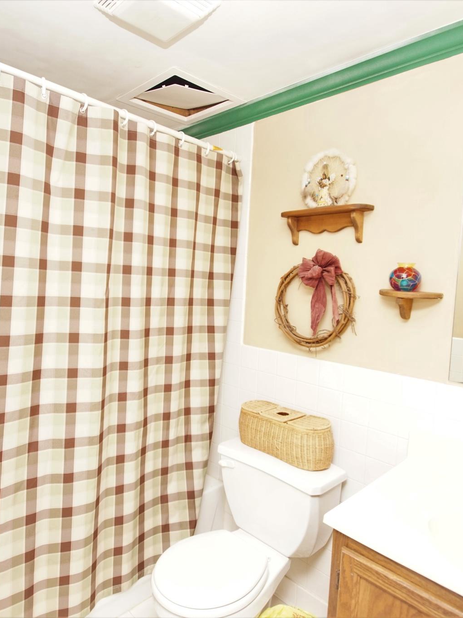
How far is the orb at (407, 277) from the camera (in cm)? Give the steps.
Edges: (389, 278), (421, 278)
Physical span ≈ 11.1 cm
Apparent span = 421 - 389 = 32 px
Focal length ≈ 390 px
Depth = focal length · physical span / apparent span = 390 · 11.1 / 32 = 135.3 cm
